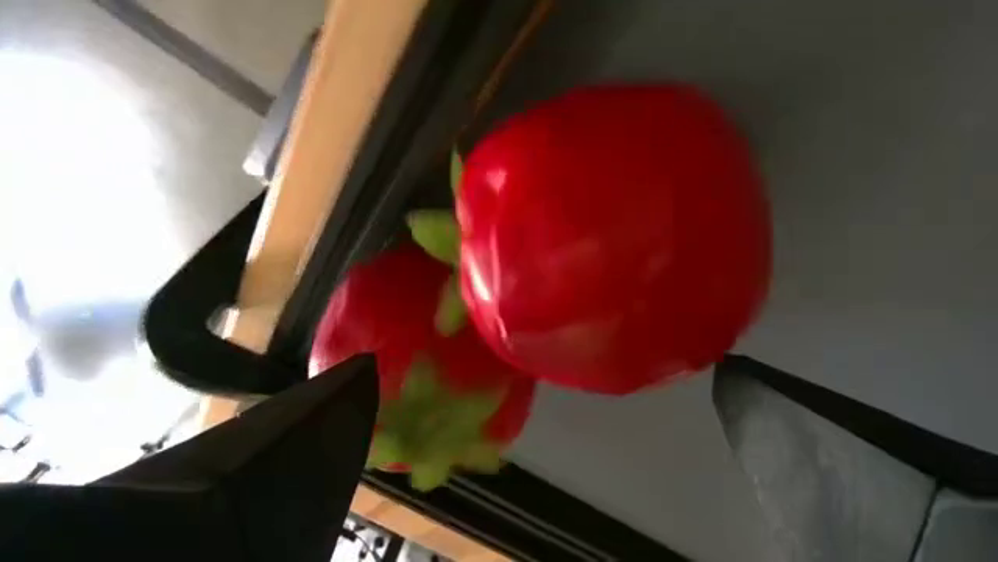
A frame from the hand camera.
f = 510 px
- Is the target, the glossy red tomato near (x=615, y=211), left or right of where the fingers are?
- Right, as far as I can tell.
